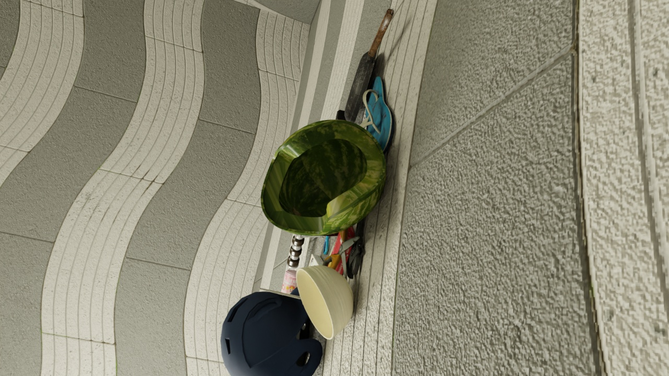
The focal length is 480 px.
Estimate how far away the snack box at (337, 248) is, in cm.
111.5
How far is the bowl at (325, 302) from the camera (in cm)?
96.1
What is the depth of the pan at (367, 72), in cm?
119.6
